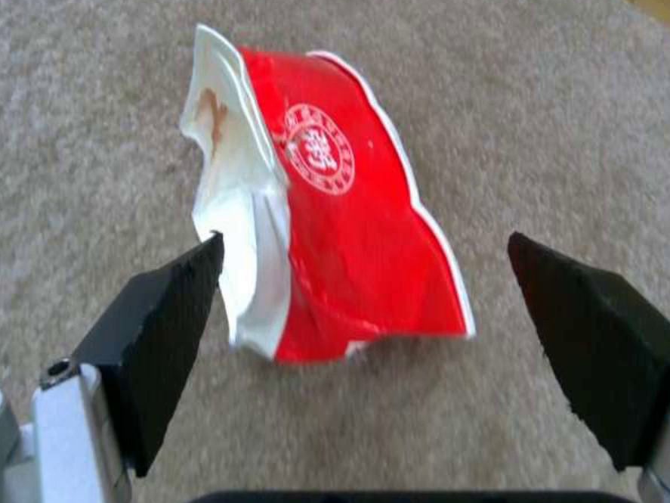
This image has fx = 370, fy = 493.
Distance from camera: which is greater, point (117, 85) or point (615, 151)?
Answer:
Point (615, 151)
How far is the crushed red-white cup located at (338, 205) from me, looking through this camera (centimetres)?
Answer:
15.3 centimeters
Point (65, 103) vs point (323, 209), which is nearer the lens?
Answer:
Point (323, 209)
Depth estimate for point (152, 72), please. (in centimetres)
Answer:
20.9 centimeters
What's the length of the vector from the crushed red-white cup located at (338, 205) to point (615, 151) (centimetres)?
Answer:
21.1 centimeters
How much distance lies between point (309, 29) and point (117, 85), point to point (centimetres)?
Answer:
12.0 centimeters
